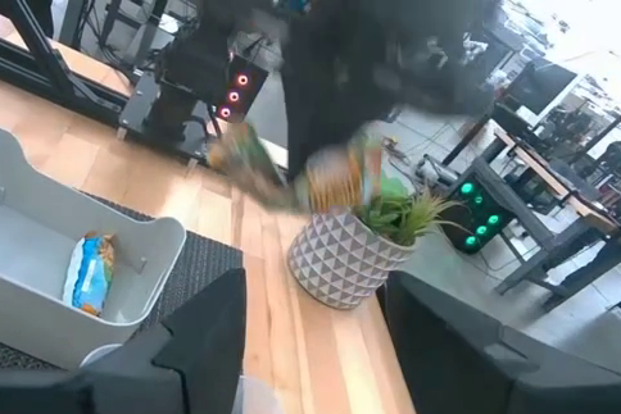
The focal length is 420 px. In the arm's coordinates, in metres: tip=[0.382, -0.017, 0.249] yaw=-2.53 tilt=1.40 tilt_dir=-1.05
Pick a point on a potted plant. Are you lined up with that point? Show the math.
Potted plant: pixel (356, 240)
Spot straight below the gripper: below the image
Offset right in the image ~ 0.165 m
Offset up in the image ~ 0.325 m
Image right, in the arm's axes = (cos(yaw), sin(yaw)) = (cos(-2.53), sin(-2.53)) = (-0.819, -0.574)
Image up, in the arm's axes = (-sin(yaw), cos(yaw)) = (0.574, -0.819)
Move = offset right * image right + offset up * image up = 0.165 * (-0.819, -0.574) + 0.325 * (0.574, -0.819) = (0.051, -0.361) m
Target = tip + move = (0.382, -0.017) + (0.051, -0.361) = (0.433, -0.378) m
Length of the move = sqrt(0.051**2 + (-0.361)**2) = 0.365 m
Lined up (within 0.02 m)? 0.365 >= 0.02, so no
